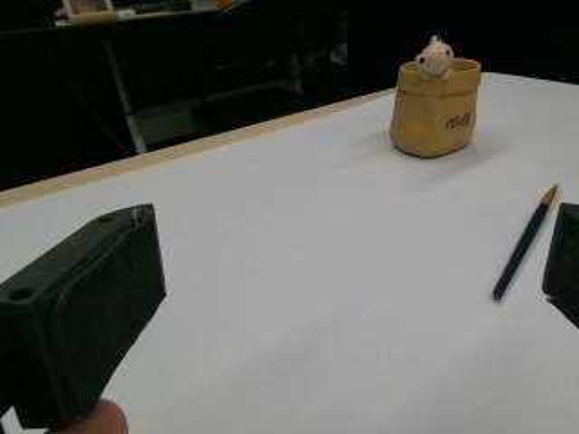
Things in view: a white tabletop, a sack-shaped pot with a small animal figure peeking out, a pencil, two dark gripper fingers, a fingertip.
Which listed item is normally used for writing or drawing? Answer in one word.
Pencil
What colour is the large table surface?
White
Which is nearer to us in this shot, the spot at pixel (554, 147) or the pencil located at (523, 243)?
pencil located at (523, 243)
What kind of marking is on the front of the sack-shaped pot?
Dark cursive-style lettering
